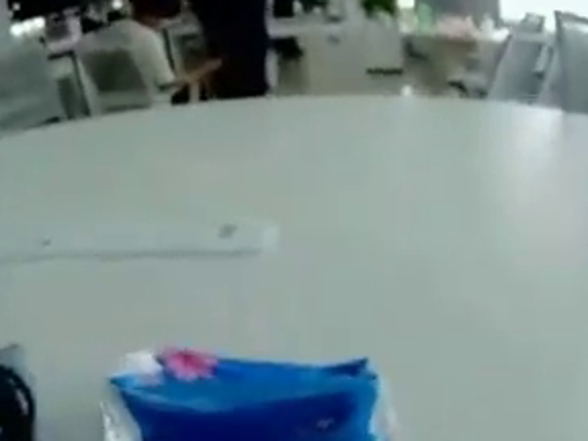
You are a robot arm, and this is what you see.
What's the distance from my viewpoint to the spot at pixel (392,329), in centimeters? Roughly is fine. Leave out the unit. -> 28
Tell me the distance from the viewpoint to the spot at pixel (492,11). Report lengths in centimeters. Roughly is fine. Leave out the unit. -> 365
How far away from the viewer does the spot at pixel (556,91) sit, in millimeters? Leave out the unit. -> 1708
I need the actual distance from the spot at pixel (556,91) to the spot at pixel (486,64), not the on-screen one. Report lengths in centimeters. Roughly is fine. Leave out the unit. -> 86
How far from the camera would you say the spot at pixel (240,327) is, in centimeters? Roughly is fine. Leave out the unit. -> 28
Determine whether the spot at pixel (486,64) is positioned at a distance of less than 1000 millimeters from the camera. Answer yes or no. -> No.
